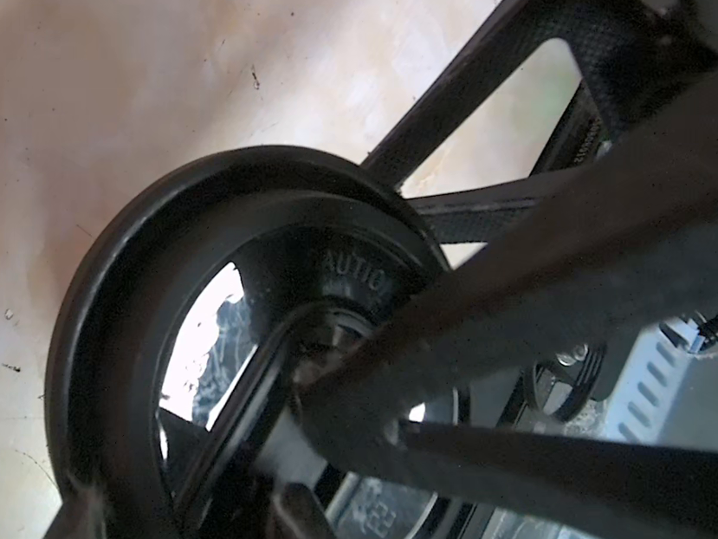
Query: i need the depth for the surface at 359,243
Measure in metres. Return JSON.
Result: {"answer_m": 0.111}
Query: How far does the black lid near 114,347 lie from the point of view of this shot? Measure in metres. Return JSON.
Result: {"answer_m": 0.091}
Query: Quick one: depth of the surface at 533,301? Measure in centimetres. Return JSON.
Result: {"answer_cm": 7.6}
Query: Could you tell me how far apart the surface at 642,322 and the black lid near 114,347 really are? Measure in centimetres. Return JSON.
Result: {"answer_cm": 7.0}
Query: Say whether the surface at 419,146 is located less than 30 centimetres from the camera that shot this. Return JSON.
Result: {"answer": true}
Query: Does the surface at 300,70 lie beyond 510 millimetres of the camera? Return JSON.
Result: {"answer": false}
